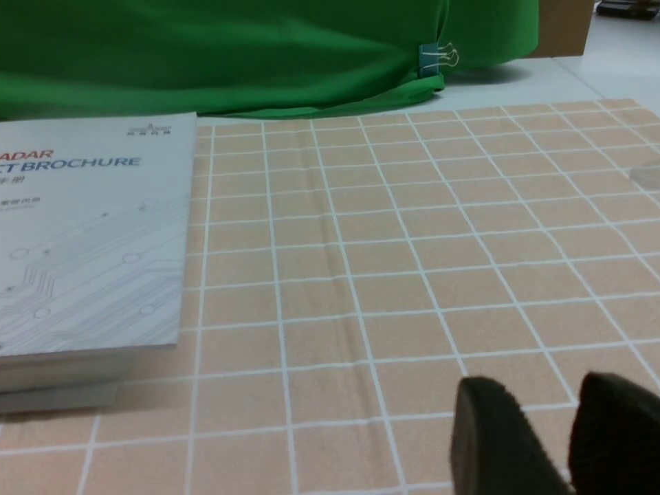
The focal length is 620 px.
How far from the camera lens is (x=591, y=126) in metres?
0.548

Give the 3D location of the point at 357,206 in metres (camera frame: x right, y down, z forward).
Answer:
(0.021, -0.030, 0.461)

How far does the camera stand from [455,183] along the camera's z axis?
480mm

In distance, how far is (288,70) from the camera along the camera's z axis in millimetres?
602

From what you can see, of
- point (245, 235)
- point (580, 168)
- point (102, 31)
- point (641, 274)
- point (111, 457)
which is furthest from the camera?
point (102, 31)

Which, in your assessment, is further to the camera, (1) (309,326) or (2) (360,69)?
(2) (360,69)

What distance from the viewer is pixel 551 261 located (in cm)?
39.2

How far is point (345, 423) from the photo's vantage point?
11.62 inches

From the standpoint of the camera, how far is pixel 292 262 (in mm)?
407

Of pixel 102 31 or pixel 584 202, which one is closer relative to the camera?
pixel 584 202

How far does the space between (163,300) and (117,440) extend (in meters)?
0.070

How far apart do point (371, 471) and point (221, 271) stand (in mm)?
178

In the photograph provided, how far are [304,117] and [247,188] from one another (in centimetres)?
14.4

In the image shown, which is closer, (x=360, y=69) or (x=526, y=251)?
(x=526, y=251)

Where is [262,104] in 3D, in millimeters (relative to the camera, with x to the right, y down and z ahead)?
(-67, -141, 614)

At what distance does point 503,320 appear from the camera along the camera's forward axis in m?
0.350

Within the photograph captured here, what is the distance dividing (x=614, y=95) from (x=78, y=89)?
504 mm

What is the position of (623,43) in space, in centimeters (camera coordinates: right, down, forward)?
(33.0, -23.0, 72.2)

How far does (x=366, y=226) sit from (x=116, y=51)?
30.4cm

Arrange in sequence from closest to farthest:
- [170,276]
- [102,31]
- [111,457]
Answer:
[111,457], [170,276], [102,31]

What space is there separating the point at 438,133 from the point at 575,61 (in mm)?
233

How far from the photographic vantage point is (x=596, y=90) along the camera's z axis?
613 millimetres

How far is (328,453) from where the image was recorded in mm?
281
